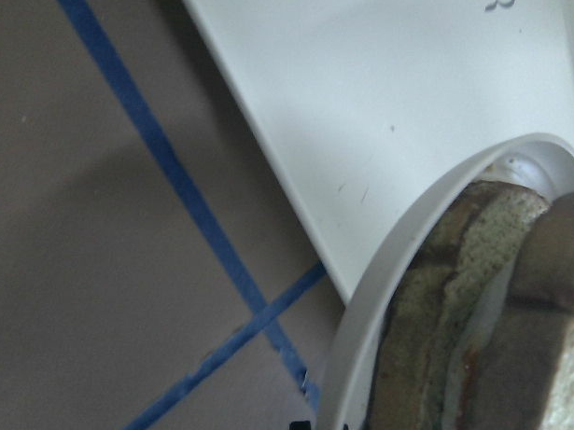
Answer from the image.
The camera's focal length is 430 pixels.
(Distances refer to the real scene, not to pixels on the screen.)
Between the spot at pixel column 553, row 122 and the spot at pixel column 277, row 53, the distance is 235 millimetres.
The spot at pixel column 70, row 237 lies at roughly 180 millimetres from the camera.
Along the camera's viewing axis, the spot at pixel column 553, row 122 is 325 millimetres out.
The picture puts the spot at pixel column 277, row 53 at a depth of 209 millimetres.
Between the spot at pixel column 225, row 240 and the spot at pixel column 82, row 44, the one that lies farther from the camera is the spot at pixel column 225, row 240.
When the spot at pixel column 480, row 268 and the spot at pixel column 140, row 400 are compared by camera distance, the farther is the spot at pixel column 140, row 400.
